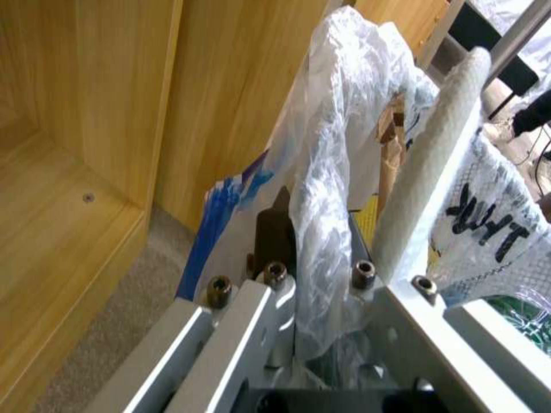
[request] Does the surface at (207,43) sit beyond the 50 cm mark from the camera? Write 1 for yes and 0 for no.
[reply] 0
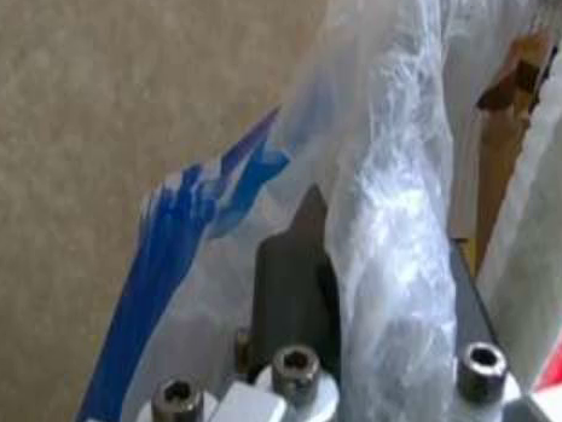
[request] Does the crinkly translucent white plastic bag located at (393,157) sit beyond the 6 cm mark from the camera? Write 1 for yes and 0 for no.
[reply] 1
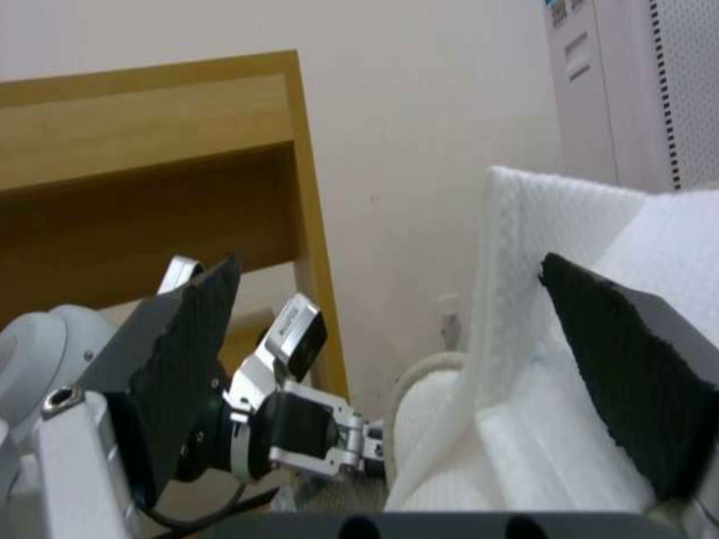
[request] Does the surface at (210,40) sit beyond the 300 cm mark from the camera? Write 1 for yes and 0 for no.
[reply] 0
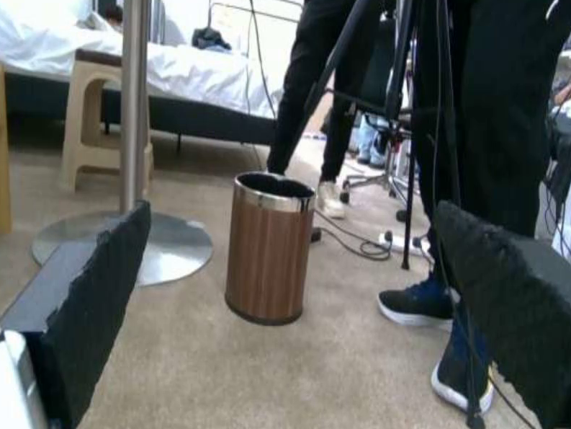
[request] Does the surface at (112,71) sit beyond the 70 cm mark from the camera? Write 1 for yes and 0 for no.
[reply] 1
